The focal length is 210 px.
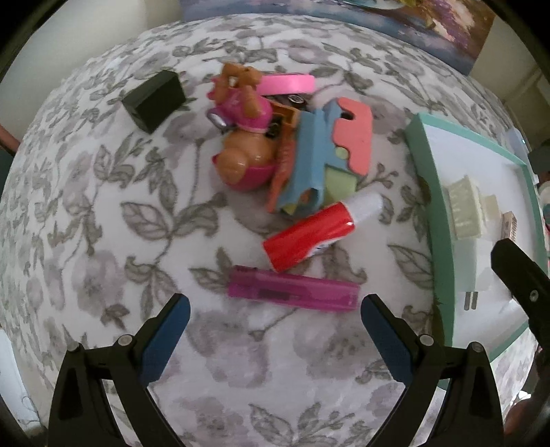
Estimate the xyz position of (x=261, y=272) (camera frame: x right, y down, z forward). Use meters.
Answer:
(-0.008, 0.022, 0.124)

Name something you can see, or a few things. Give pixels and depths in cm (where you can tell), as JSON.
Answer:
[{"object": "pink band", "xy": [287, 84]}, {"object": "white cap", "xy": [366, 207], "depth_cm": 11.1}, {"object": "black box", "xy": [154, 100], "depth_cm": 13.1}, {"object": "purple lighter", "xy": [292, 290], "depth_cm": 12.2}]

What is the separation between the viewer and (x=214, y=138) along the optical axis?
0.496ft

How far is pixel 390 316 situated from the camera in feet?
0.266

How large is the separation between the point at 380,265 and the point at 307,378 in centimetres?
9.2

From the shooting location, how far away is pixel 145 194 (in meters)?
0.143

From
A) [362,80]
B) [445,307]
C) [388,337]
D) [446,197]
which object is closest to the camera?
[388,337]

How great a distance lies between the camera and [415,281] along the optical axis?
131 millimetres

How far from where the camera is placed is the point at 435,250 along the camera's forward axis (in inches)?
5.01

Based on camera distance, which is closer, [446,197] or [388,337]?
[388,337]

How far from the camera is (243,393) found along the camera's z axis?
116mm

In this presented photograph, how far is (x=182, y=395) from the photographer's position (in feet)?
0.374

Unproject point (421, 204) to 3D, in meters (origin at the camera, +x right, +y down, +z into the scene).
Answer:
(0.122, -0.026, 0.142)

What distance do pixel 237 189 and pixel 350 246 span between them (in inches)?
3.37

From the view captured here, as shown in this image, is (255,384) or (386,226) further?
(386,226)

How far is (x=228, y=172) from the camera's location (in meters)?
0.111

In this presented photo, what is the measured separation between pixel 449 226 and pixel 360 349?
105 mm

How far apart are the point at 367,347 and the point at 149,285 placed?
16.0 centimetres
